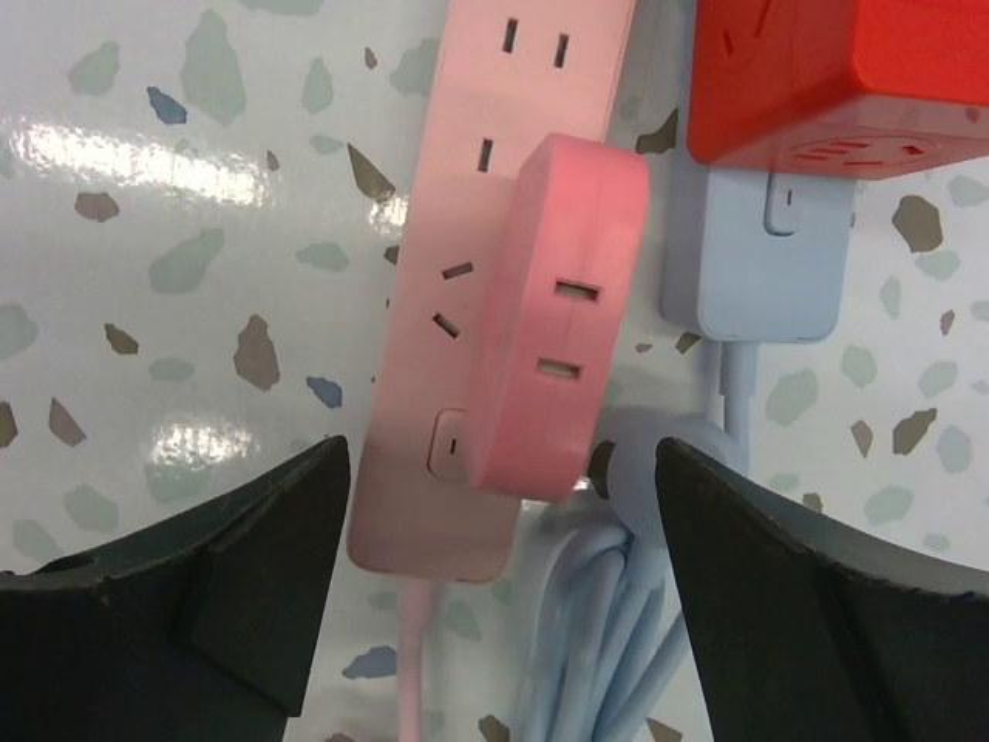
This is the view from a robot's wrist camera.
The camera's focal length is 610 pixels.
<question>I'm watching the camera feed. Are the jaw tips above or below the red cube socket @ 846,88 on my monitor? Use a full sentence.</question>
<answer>The jaw tips appear below the red cube socket @ 846,88 in the 2D image.</answer>
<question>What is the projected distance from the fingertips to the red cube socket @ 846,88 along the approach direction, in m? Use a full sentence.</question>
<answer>The forward offset of the red cube socket @ 846,88 from the gripper's fingertips along the tool axis is 0.018 m.</answer>
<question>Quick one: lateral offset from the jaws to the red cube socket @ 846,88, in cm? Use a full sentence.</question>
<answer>Centering the tool tip on the red cube socket @ 846,88 calls for a sideways translation of 5.7 cm to the right.</answer>
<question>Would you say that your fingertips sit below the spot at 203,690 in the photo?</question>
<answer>No.</answer>
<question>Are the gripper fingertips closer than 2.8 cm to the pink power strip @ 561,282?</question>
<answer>No.</answer>
